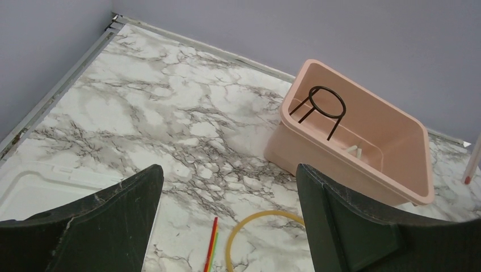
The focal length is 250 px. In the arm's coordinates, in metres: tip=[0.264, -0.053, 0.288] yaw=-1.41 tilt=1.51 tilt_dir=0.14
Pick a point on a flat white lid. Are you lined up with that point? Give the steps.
Flat white lid: at (34, 181)
Where the gripper would land if it went straight down: (178, 258)
Offset right in the picture ≈ -0.218 m
Offset up in the picture ≈ 0.087 m
Picture right, in the arm's axes = (cos(yaw), sin(yaw)) = (cos(-1.41), sin(-1.41)) = (0.160, -0.987)
Picture up, in the arm's axes = (-sin(yaw), cos(yaw)) = (0.987, 0.160)
Move = offset right * picture right + offset up * picture up = -0.218 * (0.160, -0.987) + 0.087 * (0.987, 0.160) = (0.051, 0.229) m
Target = tip + move = (0.264, -0.053) + (0.051, 0.229) = (0.315, 0.176) m
Length of the move = sqrt(0.051^2 + 0.229^2) = 0.235 m
Lined up (within 0.02 m)? 0.235 >= 0.02, so no
